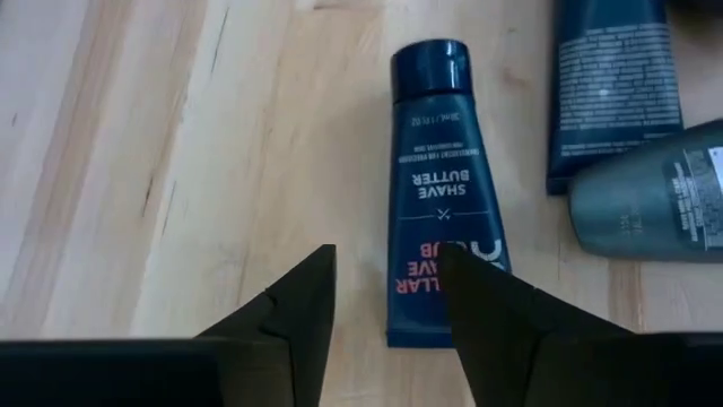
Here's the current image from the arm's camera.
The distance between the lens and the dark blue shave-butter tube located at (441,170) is 11.8 cm.
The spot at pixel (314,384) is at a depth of 7.7 cm.
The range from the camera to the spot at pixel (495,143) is 14.0 cm.
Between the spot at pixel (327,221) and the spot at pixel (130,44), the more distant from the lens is the spot at pixel (130,44).
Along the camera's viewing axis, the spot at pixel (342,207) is 14.6 cm out.
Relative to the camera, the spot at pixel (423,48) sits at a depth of 12.5 cm.
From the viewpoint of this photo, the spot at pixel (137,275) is 15.8 cm away.
